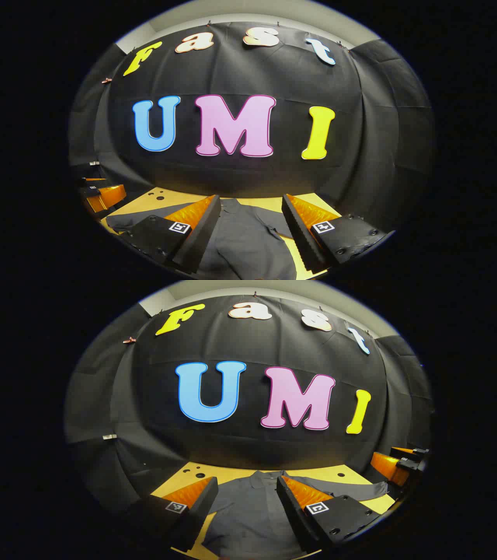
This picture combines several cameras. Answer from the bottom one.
Q: what depth is the table at (x=176, y=480) at
[A] 108.3 cm
[B] 11.6 cm
[C] 51.5 cm
[D] 24.5 cm
A: [C]
Q: Would pixel (x=340, y=362) be more than 20 cm from the camera in this shot?
[A] No
[B] Yes
A: [B]
Q: Out of pixel (x=309, y=470) and pixel (x=209, y=385), which is closer in?
[A] pixel (x=309, y=470)
[B] pixel (x=209, y=385)
A: [B]
Q: Along the viewing direction, how far away is pixel (x=295, y=452)?
[A] 64.2 cm
[B] 31.9 cm
A: [A]
Q: What depth would a depth sensor at the camera report for pixel (x=186, y=373)?
[A] 50.6 cm
[B] 158.8 cm
[C] 89.7 cm
A: [A]
Q: What distance separates the table at (x=176, y=480) from pixel (x=172, y=397)?
[A] 12.8 cm
[B] 49.9 cm
[C] 6.5 cm
[D] 25.3 cm
A: [B]
Q: Estimate the camera's range to pixel (x=286, y=414).
[A] 34.7 cm
[B] 57.4 cm
A: [B]
